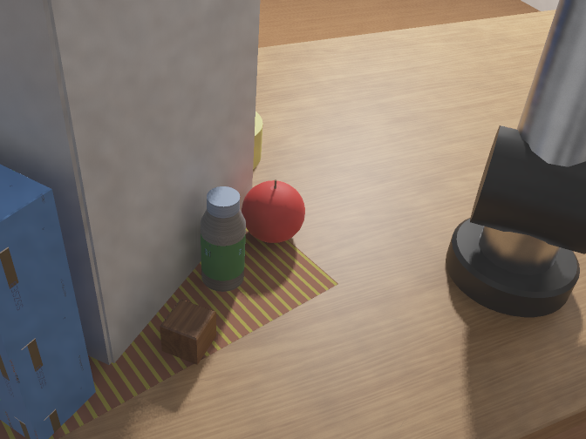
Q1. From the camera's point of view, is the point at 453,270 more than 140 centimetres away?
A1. No

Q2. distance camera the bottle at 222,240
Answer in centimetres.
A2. ~55.4 centimetres

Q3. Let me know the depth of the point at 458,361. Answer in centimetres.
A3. ~55.4 centimetres

